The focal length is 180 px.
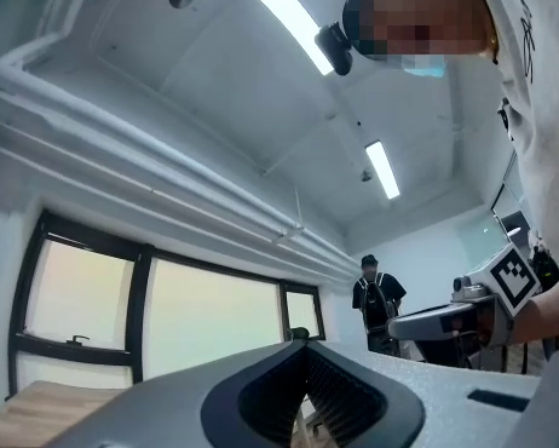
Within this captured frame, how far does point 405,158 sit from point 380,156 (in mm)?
1058

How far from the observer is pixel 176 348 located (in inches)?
48.55

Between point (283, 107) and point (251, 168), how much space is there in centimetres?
88.3

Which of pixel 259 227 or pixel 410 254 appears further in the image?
pixel 410 254

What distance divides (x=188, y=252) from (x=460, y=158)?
4.51 metres

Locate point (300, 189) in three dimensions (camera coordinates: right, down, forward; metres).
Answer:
(0.353, -0.595, 3.130)

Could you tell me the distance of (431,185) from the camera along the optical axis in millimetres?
3054

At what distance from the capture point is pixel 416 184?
3.03 m

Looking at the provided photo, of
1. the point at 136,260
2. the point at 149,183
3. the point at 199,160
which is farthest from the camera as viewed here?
the point at 199,160

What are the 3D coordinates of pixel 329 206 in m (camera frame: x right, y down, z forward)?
(0.975, -0.361, 3.524)

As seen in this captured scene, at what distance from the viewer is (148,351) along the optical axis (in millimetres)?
1074

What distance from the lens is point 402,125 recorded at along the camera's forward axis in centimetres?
214.8

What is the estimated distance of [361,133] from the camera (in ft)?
7.62

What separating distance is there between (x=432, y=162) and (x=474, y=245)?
168.0cm

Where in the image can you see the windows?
(166, 323)

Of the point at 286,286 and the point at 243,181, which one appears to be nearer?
the point at 243,181

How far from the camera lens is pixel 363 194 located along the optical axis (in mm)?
3269

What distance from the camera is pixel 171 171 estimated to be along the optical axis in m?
1.18
